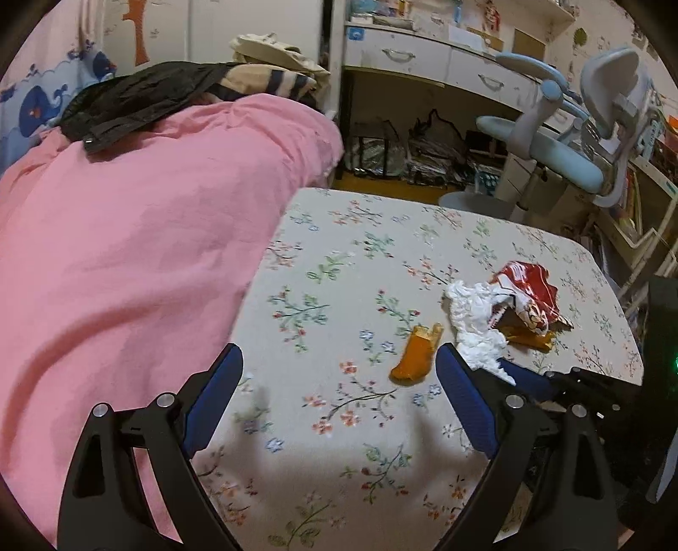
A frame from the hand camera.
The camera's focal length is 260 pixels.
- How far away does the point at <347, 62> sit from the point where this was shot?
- Roughly 76.7 centimetres.
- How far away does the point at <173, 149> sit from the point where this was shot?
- Roughly 29.4 centimetres.
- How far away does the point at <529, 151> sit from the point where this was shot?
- Roughly 44.3 centimetres.
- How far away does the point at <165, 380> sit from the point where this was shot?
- Roughly 12.9 centimetres.
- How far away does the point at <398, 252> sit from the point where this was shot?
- Roughly 24.9 centimetres.
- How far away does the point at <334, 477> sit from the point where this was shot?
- Roughly 11.5 centimetres.
